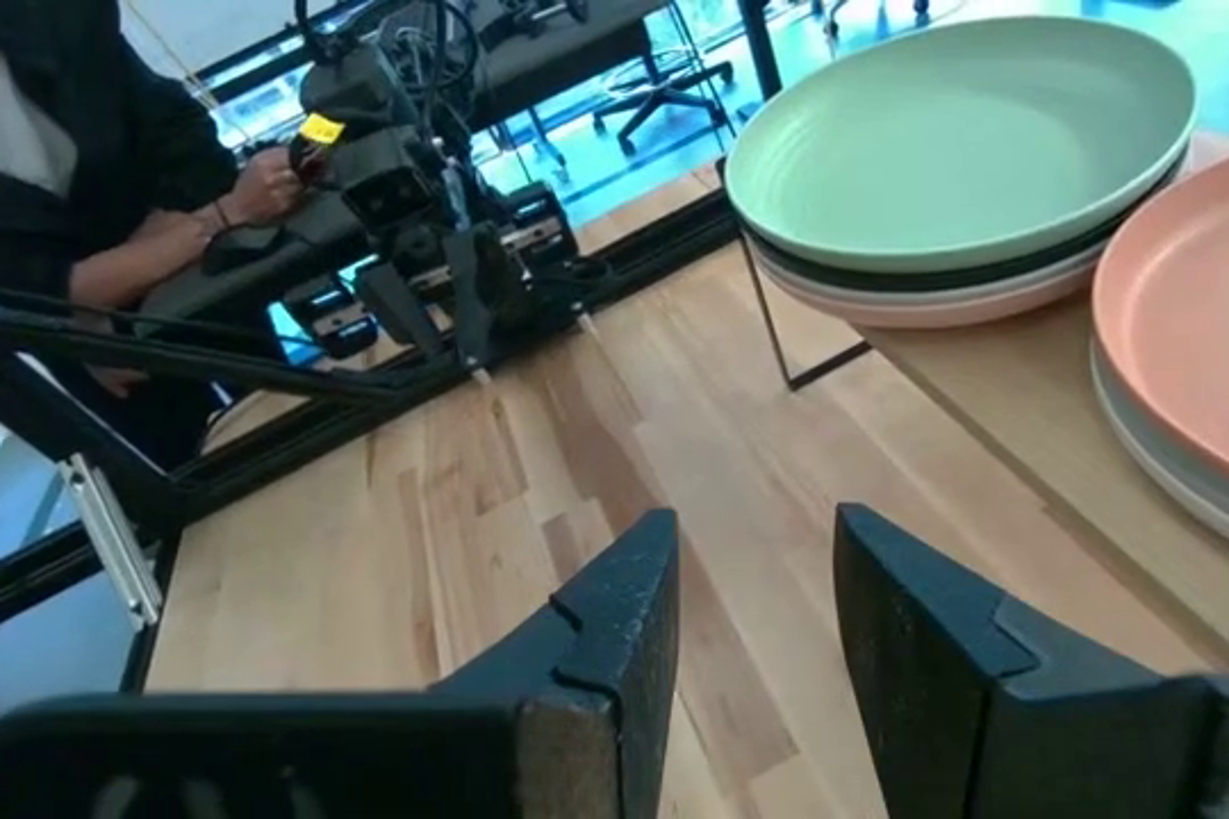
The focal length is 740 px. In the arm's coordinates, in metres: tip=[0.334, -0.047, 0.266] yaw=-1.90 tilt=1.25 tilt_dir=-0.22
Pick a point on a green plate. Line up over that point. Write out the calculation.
Green plate: at (979, 137)
Going straight down, the gripper lands: below the image
Error right in the image ≈ 0.110 m
Error up in the image ≈ 0.289 m
Image right, in the arm's axes = (cos(yaw), sin(yaw)) = (cos(-1.90), sin(-1.90)) = (-0.323, -0.946)
Image up, in the arm's axes = (-sin(yaw), cos(yaw)) = (0.946, -0.323)
Move = error right · image right + error up · image up = 0.110 · (-0.323, -0.946) + 0.289 · (0.946, -0.323) = (0.238, -0.197) m
Goal = tip + move = (0.334, -0.047) + (0.238, -0.197) = (0.572, -0.244) m
Distance to move = √(0.238² + (-0.197)²) = 0.309 m
Already lined up (within 0.02 m)? 0.309 ≥ 0.02, so no
